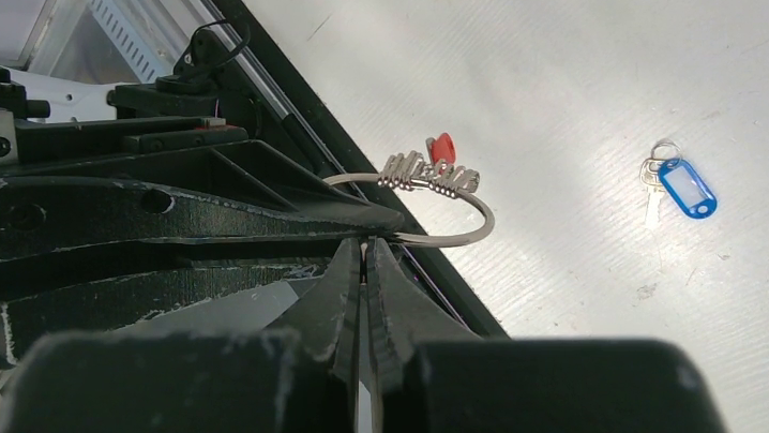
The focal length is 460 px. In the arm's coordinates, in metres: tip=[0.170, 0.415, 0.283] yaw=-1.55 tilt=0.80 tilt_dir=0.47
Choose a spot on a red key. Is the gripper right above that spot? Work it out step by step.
Red key: at (440, 148)
Spot straight below the gripper: (497, 160)
Offset right in the picture ~ -0.047 m
Offset up in the picture ~ 0.009 m
Picture right, in the arm's axes = (cos(yaw), sin(yaw)) = (cos(-1.55), sin(-1.55)) = (0.021, -1.000)
Picture up, in the arm's axes = (-sin(yaw), cos(yaw)) = (1.000, 0.021)
Move = offset right * picture right + offset up * picture up = -0.047 * (0.021, -1.000) + 0.009 * (1.000, 0.021) = (0.008, 0.047) m
New position = tip + move = (0.170, 0.415) + (0.008, 0.047) = (0.178, 0.462) m
Distance to move = sqrt(0.008**2 + 0.047**2) = 0.048 m
Lined up (within 0.02 m)? 0.048 >= 0.02, so no
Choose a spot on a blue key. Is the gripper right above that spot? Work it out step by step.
Blue key: at (687, 189)
Spot straight below the gripper: (497, 160)
Offset right in the picture ~ 0.136 m
Offset up in the picture ~ -0.015 m
Picture right, in the arm's axes = (cos(yaw), sin(yaw)) = (cos(-1.55), sin(-1.55)) = (0.021, -1.000)
Picture up, in the arm's axes = (-sin(yaw), cos(yaw)) = (1.000, 0.021)
Move = offset right * picture right + offset up * picture up = 0.136 * (0.021, -1.000) + (-0.015) * (1.000, 0.021) = (-0.012, -0.136) m
New position = tip + move = (0.170, 0.415) + (-0.012, -0.136) = (0.158, 0.279) m
Distance to move = sqrt((-0.012)**2 + (-0.136)**2) = 0.137 m
Lined up (within 0.02 m)? 0.137 >= 0.02, so no
